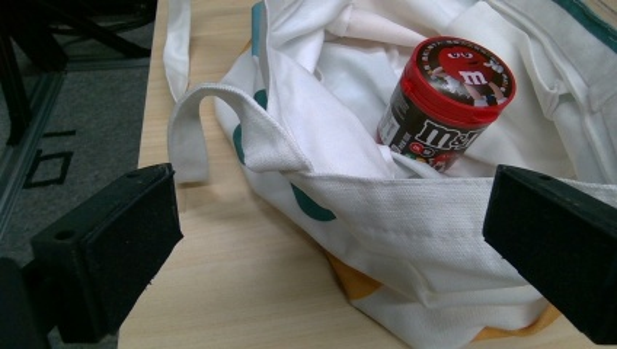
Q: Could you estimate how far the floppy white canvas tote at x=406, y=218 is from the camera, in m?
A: 0.129
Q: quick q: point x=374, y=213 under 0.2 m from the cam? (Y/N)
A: Y
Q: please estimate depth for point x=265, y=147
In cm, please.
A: 13.2
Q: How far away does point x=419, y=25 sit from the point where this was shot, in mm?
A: 300
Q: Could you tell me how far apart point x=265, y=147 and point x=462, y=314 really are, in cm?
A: 14.6
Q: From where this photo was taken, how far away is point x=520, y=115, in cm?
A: 25.0
